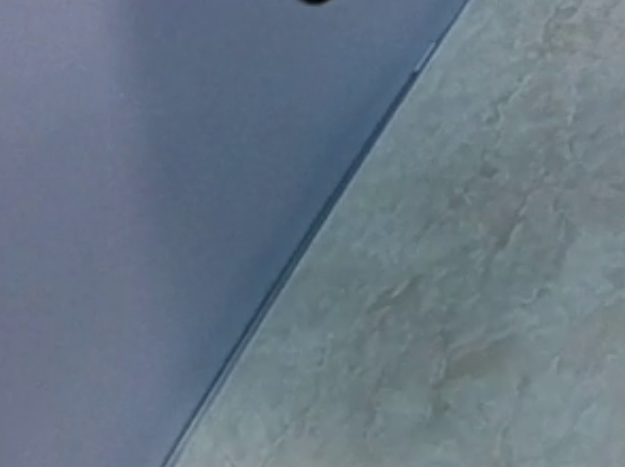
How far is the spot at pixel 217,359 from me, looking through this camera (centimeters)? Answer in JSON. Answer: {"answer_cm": 60.6}
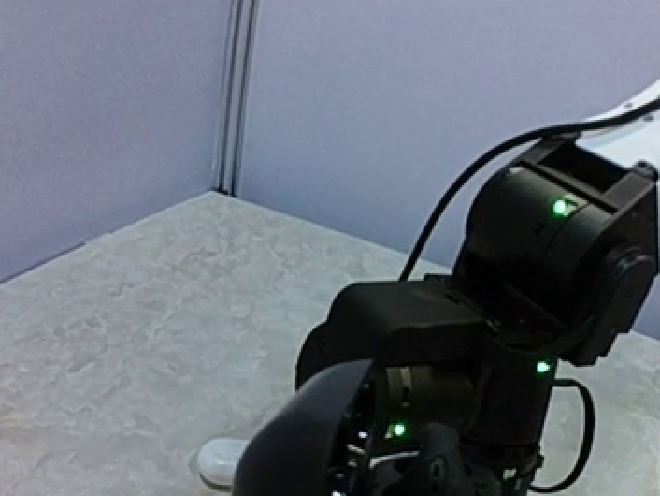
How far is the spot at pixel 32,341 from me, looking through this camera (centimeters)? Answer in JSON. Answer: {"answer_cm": 57.5}
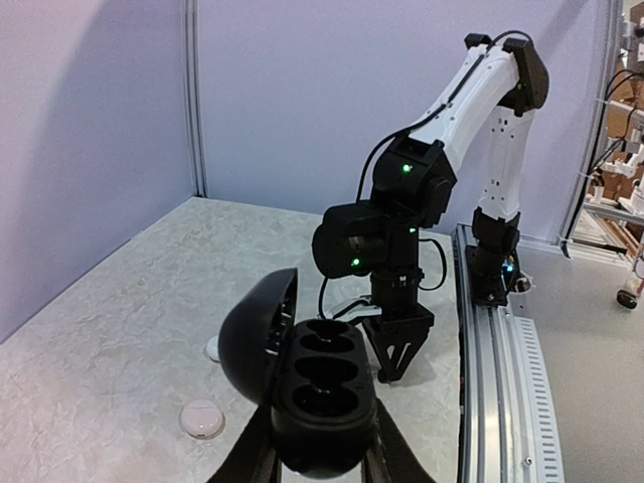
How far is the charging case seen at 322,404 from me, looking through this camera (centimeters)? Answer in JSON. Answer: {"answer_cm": 7.7}
